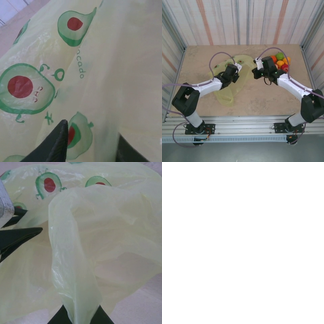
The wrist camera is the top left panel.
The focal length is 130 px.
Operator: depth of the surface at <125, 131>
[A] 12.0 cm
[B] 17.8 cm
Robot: [B]
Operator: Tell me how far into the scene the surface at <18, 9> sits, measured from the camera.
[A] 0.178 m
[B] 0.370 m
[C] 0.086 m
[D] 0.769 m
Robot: [B]
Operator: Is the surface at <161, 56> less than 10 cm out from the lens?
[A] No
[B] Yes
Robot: [A]
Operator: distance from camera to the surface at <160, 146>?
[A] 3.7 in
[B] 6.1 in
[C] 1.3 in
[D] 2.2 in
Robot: [B]
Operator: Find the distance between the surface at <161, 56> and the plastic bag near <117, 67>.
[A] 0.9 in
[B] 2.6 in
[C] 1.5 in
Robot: [B]
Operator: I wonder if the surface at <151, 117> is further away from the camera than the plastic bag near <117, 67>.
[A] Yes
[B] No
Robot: [B]
